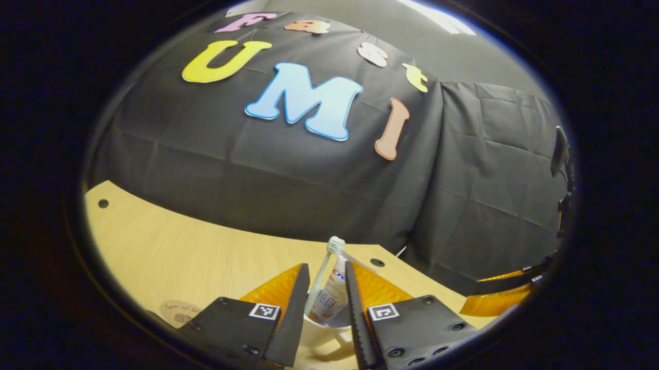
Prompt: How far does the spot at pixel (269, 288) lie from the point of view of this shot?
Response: The photo places the spot at pixel (269, 288) at a depth of 3.3 inches.

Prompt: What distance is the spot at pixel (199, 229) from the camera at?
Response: By my estimate, the spot at pixel (199, 229) is 12.7 inches from the camera.

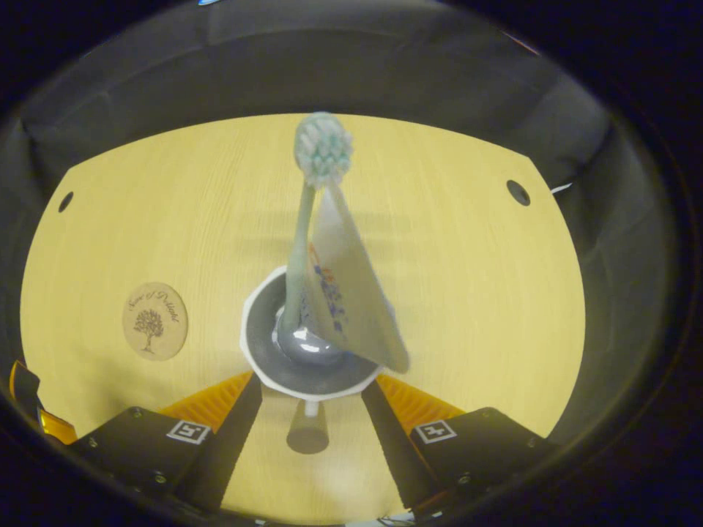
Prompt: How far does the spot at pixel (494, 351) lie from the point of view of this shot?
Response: The photo places the spot at pixel (494, 351) at a depth of 8.5 inches.

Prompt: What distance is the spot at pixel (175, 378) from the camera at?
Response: By my estimate, the spot at pixel (175, 378) is 6.1 inches from the camera.

